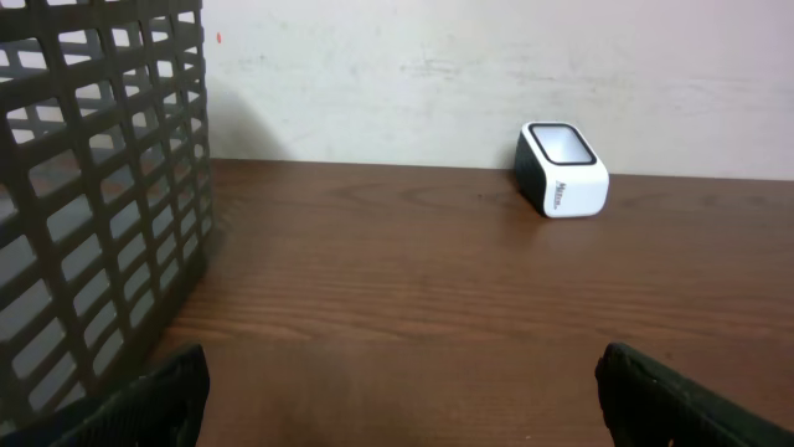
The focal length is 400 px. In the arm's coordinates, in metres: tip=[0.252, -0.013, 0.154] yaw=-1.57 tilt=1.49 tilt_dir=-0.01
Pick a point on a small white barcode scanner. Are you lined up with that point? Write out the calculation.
Small white barcode scanner: at (561, 169)
Going straight down, the gripper lands: below the image
Gap right in the image ≈ 0.201 m
Gap up in the image ≈ 0.381 m
Image right, in the arm's axes = (cos(yaw), sin(yaw)) = (cos(-1.57), sin(-1.57)) = (0.001, -1.000)
Image up, in the arm's axes = (-sin(yaw), cos(yaw)) = (1.000, 0.001)
Move = gap right × image right + gap up × image up = 0.201 × (0.001, -1.000) + 0.381 × (1.000, 0.001) = (0.381, -0.201) m
Goal = tip + move = (0.252, -0.013) + (0.381, -0.201) = (0.633, -0.214) m
Length of the move = √(0.381² + (-0.201)²) = 0.431 m
Lined up (within 0.02 m)? 0.431 ≥ 0.02, so no
